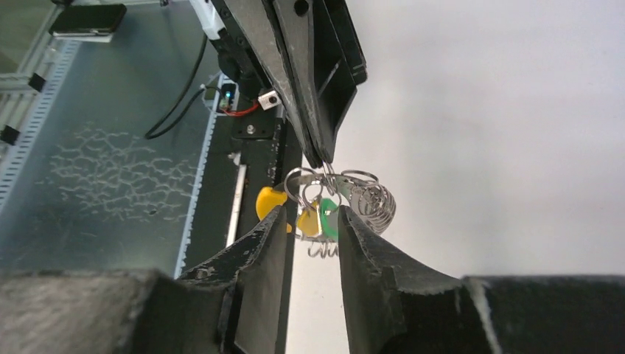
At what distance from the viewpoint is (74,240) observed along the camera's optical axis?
485mm

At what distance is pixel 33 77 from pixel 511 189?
86.9cm

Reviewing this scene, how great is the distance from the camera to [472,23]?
56.8cm

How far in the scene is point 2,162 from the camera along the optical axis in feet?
1.852

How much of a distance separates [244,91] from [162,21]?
12.64 inches

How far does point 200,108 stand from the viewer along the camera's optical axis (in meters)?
0.558

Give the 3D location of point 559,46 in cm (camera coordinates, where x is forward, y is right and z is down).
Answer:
(52.6, 41.0, -22.0)

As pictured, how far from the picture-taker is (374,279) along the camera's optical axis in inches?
2.78

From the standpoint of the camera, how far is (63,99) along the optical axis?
61.0cm

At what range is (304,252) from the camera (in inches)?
17.34

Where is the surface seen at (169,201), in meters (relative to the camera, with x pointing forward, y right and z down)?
(0.492, -0.228, 0.038)

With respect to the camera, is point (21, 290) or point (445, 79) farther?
point (445, 79)

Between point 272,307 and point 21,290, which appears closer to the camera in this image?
point 21,290

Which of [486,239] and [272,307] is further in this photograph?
[486,239]

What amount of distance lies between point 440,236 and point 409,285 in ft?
1.296

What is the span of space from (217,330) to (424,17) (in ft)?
2.175

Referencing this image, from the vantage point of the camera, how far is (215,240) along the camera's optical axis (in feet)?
1.500
